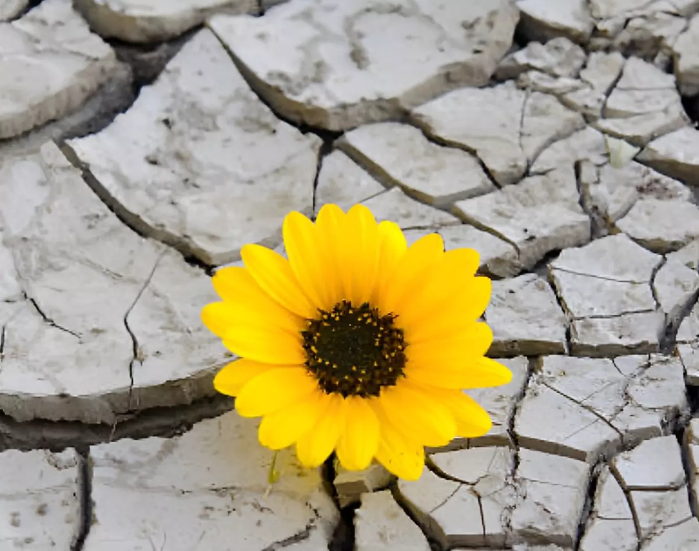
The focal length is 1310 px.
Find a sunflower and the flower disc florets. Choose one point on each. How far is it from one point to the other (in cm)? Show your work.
Sunflower: at (355, 341), depth ~ 28.2 cm
Flower disc florets: at (354, 349), depth ~ 28.2 cm
Offset in the image plane ~ 0.2 cm
Depth offset = 28.2 - 28.2 = 0.0 cm
Distance = sqrt(offset in the image plane**2 + depth offset**2) = sqrt(0.2**2 + 0.0**2) = 0.2 cm
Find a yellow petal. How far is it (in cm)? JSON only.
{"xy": [461, 375], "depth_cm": 27.7}
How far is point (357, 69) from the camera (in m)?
0.39
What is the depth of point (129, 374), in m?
0.31
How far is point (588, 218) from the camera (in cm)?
35.4
